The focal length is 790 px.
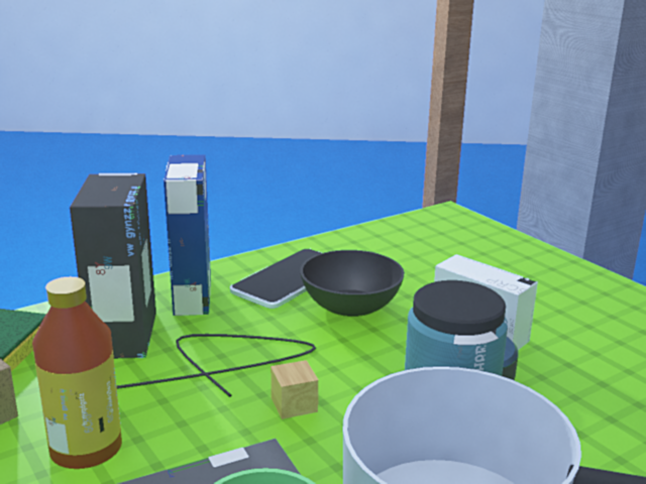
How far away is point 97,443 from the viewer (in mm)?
671

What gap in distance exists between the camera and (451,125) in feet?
8.657

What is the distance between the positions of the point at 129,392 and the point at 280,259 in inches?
13.53

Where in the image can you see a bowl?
(351,279)

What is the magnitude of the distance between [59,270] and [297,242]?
185.3 centimetres

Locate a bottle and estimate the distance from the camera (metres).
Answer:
[77,379], 0.640 metres

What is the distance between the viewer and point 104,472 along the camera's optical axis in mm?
671

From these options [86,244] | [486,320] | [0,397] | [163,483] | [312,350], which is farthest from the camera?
[312,350]

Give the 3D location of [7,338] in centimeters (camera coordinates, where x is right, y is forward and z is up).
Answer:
(-32.6, 82.0, -10.0)

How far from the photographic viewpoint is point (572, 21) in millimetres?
2111

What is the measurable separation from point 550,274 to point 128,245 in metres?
0.555

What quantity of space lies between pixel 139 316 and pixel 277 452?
24.0 centimetres

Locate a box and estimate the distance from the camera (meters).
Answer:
[116,257], 0.789 meters

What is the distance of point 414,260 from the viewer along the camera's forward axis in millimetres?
1075

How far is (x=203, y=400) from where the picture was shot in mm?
769

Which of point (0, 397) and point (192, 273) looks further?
point (192, 273)

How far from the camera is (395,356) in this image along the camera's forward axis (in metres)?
0.849

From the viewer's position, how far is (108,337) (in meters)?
0.658

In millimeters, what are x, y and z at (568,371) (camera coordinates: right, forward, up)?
(256, 827, -135)

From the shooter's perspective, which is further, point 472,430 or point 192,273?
point 192,273
